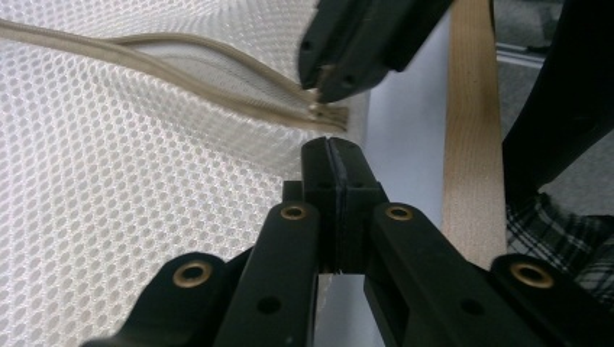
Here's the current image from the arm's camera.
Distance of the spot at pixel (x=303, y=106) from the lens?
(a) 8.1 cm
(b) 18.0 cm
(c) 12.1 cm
(c) 12.1 cm
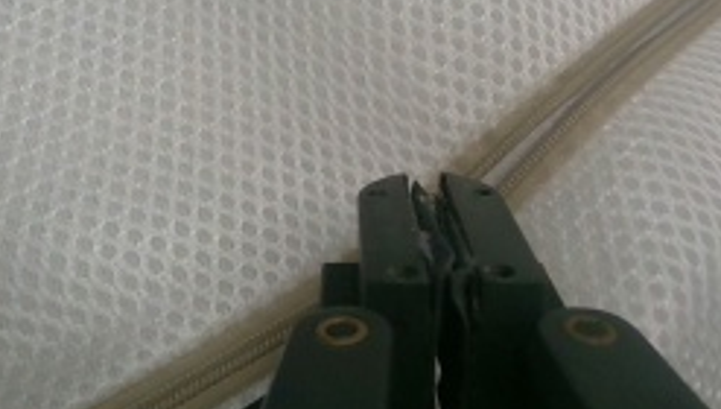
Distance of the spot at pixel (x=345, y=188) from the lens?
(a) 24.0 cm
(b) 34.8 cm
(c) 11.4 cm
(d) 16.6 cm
(c) 11.4 cm
